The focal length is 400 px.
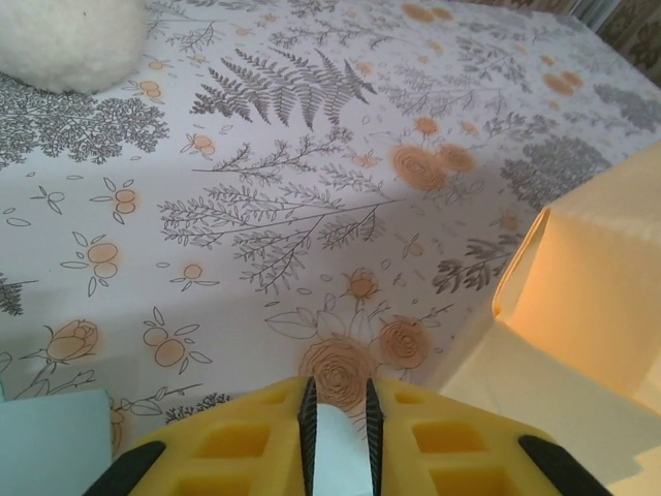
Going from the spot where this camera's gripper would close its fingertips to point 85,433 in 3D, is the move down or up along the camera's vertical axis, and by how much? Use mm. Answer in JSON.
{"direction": "down", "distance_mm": 28}

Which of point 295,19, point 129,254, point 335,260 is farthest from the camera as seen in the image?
point 295,19

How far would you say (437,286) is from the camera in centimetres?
24.1

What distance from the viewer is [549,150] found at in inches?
14.64

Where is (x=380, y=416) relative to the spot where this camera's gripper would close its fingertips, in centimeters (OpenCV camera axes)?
(0.6, -0.4, -2.2)

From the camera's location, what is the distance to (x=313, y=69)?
1.095 ft

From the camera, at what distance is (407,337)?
216 mm

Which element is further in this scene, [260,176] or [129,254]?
[260,176]

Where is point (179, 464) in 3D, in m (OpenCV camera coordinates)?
(-0.023, 0.032, 0.059)

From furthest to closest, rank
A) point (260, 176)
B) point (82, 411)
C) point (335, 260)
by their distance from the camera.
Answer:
point (260, 176) > point (335, 260) > point (82, 411)

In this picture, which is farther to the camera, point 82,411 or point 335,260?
point 335,260

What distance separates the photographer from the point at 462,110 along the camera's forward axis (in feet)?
1.20

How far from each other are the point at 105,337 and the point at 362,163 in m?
0.19

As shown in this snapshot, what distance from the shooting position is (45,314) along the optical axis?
171 millimetres

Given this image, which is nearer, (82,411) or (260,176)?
(82,411)

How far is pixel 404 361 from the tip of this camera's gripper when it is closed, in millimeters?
121

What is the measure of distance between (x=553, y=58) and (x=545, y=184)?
0.27 meters

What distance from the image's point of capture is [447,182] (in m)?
0.30

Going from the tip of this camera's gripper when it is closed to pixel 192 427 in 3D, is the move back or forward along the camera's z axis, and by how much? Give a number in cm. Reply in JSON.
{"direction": "back", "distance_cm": 2.5}

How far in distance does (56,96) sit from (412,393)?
27.1 centimetres

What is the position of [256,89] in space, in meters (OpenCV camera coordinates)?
(-0.058, -0.118, 0.298)

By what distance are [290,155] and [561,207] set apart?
18.9cm

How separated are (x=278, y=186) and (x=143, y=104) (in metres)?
0.10

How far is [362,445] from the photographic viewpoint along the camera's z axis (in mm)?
176

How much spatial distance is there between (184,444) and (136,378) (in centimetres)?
12.2

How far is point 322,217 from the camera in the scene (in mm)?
246

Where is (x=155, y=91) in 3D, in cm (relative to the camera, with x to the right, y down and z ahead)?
(-11.9, -10.5, 26.6)
